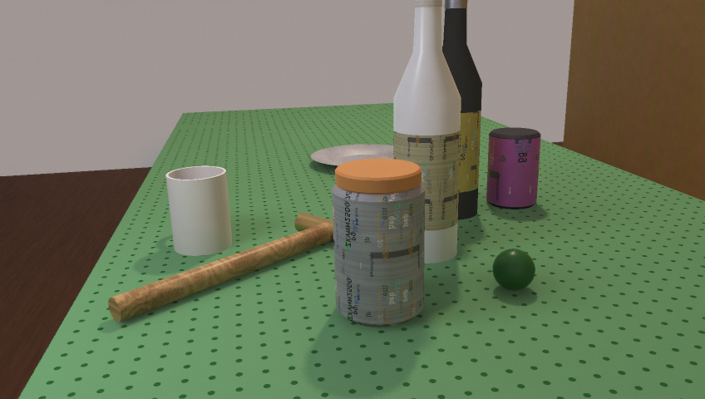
the mug seen at (199, 210) vs the ball seen at (514, 269), which is further away
Answer: The mug.
Please tell me the depth of point (155, 342) as seen from the camera.
Answer: Roughly 543 millimeters.
Give me the depth of the can seen at (513, 167).
Answer: Roughly 871 millimeters.
